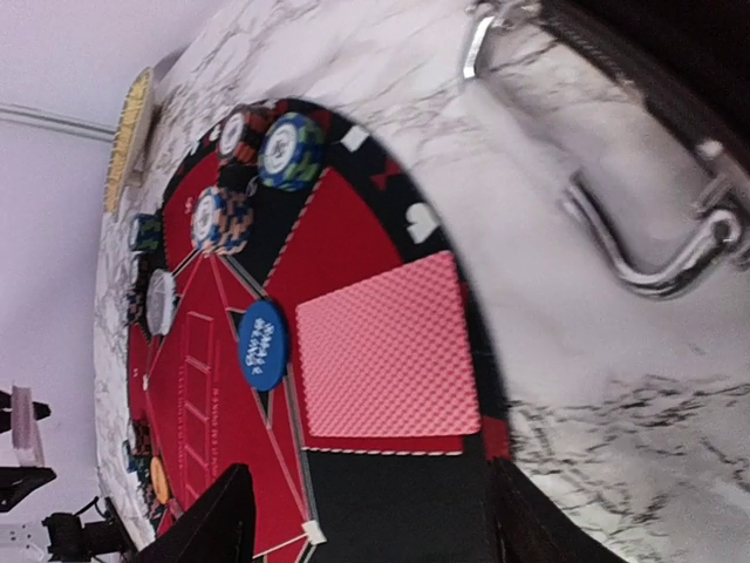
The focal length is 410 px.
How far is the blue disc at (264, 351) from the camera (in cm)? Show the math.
Physical size: about 4.8 cm
Edges: (264, 300), (264, 391)
Size in the image = 391 - 300 = 91 px
Depth = focal length * physical size / size in the image = 410 * 4.8 / 91 = 21.6 cm
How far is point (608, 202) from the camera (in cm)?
10.2
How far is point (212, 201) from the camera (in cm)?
22.6
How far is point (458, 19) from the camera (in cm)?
14.5
